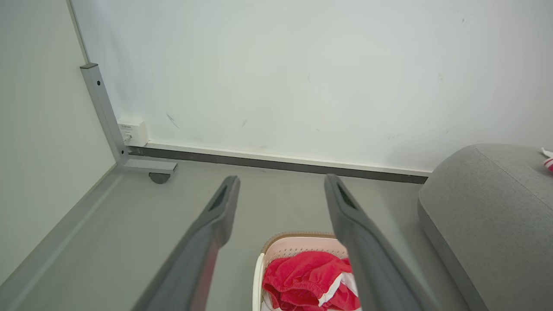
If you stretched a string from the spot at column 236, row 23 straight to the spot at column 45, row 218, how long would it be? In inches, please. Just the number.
26.8
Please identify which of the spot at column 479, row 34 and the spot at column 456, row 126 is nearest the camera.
spot at column 479, row 34
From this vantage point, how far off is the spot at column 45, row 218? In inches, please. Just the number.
17.6
